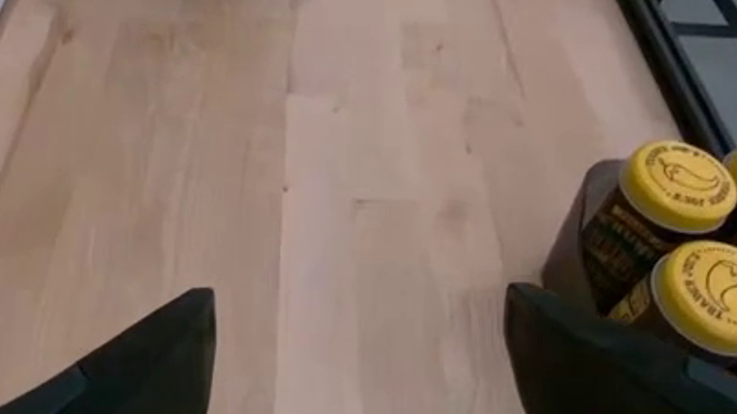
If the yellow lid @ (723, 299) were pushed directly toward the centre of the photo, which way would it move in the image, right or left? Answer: Left
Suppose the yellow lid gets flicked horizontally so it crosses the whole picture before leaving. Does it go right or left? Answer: Left
